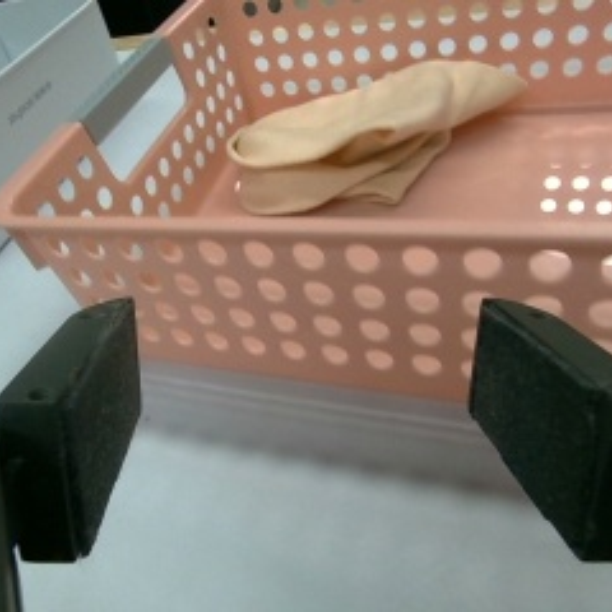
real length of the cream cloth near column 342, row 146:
14.6 cm
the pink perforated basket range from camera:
23.4 cm
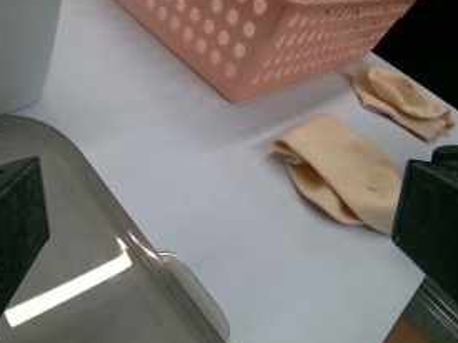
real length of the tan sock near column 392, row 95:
11.0 cm
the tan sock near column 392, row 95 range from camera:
35.3 cm
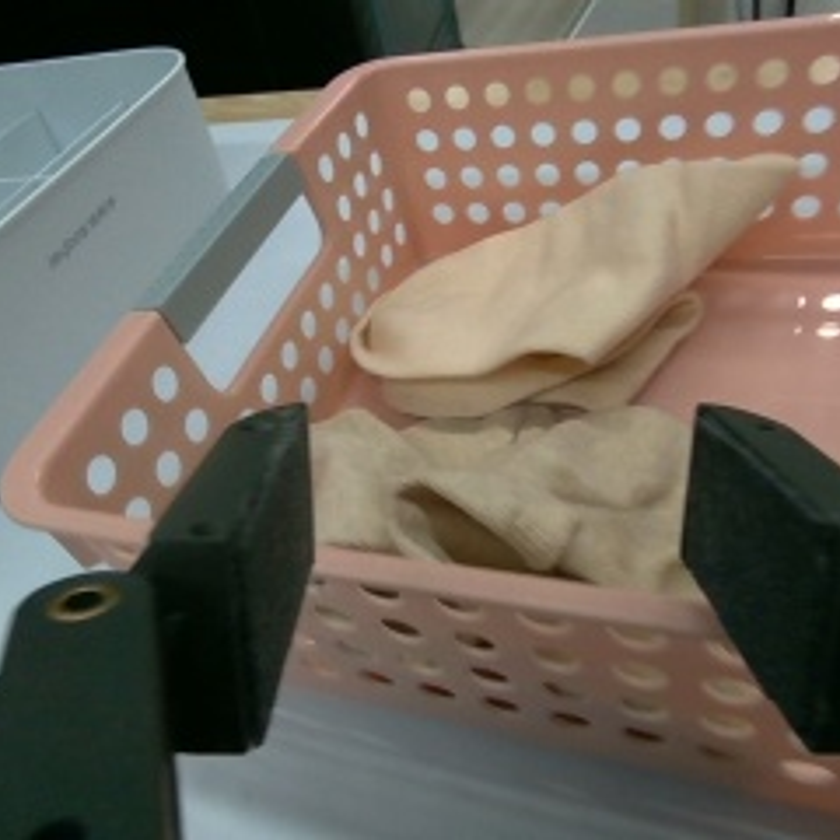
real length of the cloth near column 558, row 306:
12.3 cm
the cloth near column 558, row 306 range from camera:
22.9 cm
